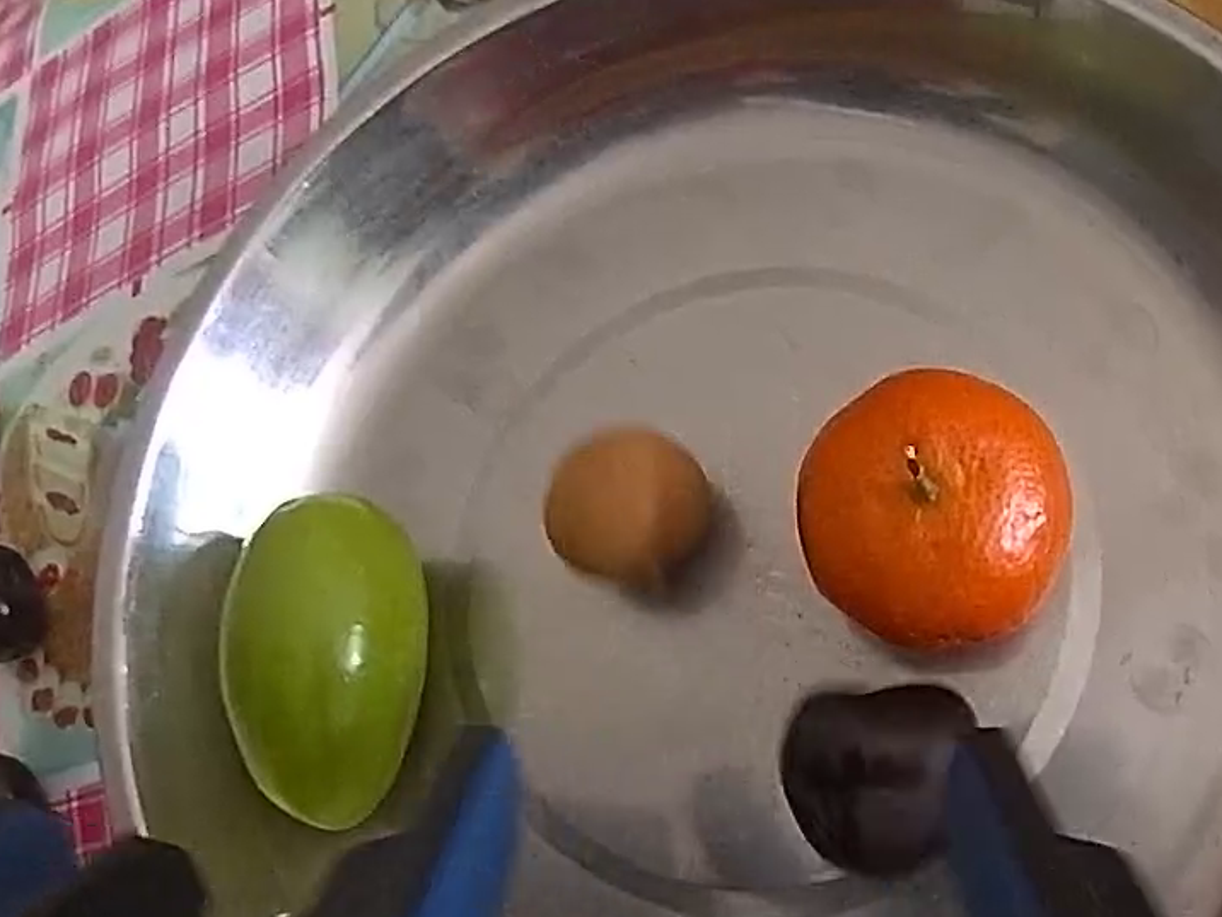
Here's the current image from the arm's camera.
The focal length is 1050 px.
open gripper how much for the brown fruit at pixel [630, 497]?
=> approx. 27mm
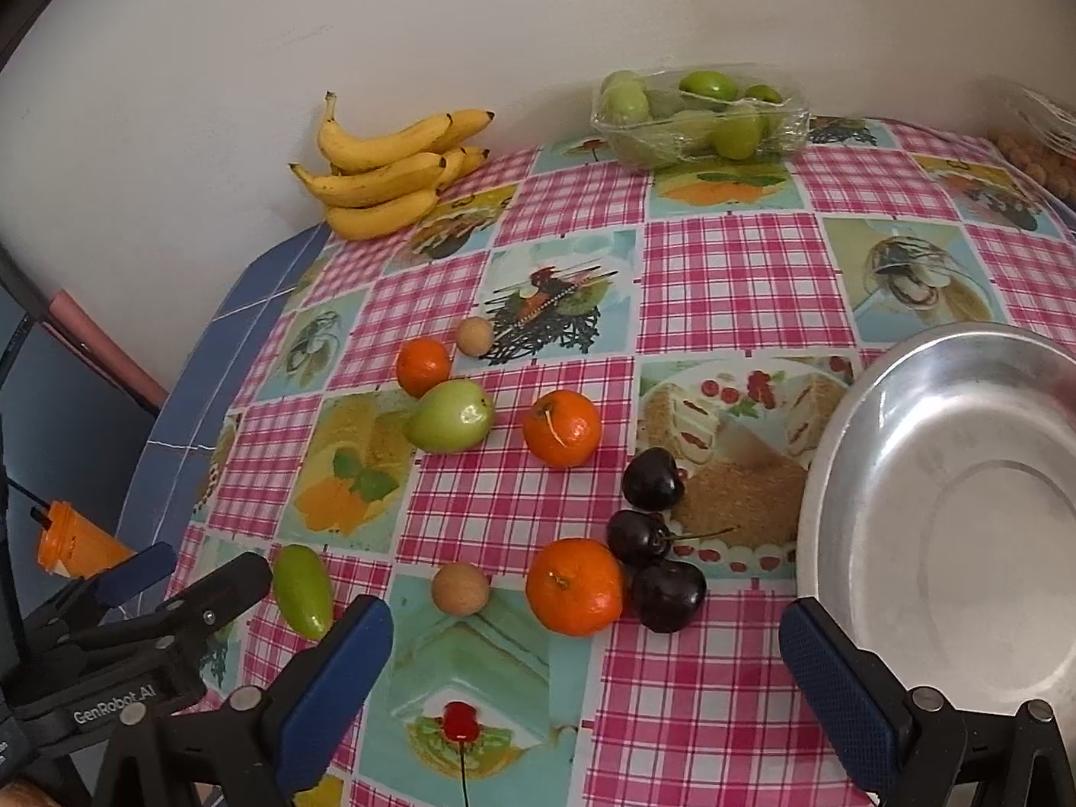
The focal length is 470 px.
open gripper how much for the tangerine at pixel [575, 578]?
=> approx. 38mm
